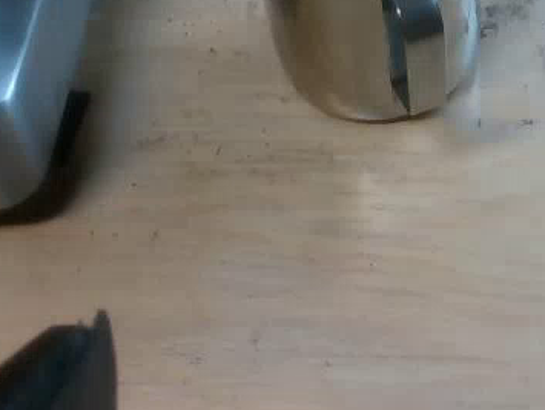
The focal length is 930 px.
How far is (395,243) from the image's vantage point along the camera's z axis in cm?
31.8

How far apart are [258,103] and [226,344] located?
103 millimetres

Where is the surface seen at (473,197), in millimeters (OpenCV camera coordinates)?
(70, -3, 321)

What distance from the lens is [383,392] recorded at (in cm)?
28.8

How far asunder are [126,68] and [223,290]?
4.69 inches

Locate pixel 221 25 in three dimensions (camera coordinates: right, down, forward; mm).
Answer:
(-21, -76, 397)

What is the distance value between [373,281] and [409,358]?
3.1 cm

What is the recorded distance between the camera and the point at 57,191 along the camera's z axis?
0.36m

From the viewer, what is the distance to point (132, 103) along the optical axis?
1.254 feet

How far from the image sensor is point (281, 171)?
0.35 metres

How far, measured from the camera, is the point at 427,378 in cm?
28.7

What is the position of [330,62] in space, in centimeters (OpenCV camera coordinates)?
(2.0, -5.0, 32.9)

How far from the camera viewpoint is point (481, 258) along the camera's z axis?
0.31 metres

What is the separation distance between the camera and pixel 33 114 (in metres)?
0.34

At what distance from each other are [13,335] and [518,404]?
0.562 ft

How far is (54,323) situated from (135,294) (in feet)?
0.10

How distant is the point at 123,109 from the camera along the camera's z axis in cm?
38.1

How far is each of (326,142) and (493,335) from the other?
0.330ft
